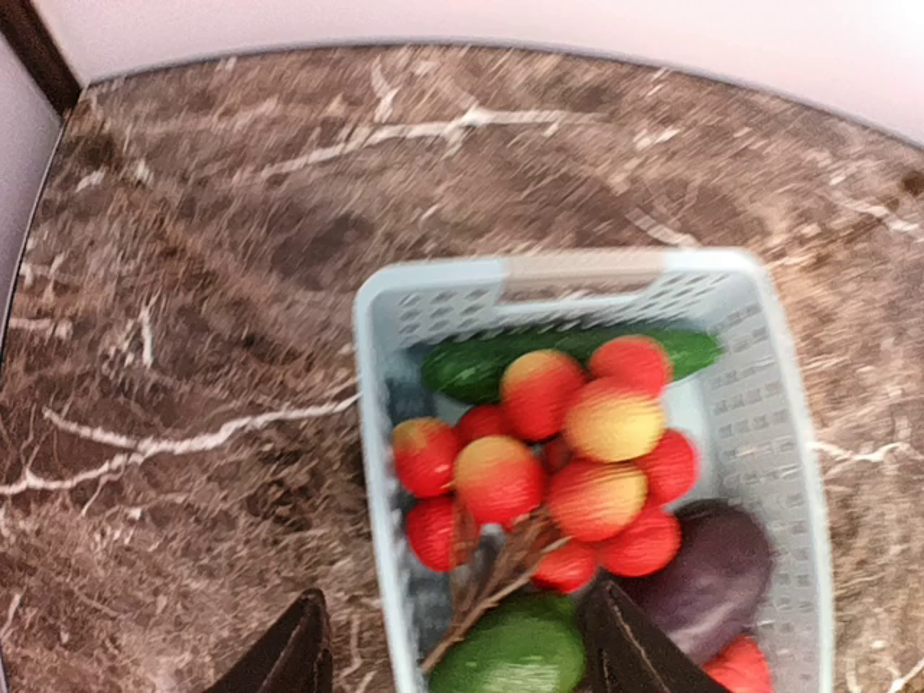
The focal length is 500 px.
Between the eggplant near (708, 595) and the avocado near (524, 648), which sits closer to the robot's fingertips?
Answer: avocado
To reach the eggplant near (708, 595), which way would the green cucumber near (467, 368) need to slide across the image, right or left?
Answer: right
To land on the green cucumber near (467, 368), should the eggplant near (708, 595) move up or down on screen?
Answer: up
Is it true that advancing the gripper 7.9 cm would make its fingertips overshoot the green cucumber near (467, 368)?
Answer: No
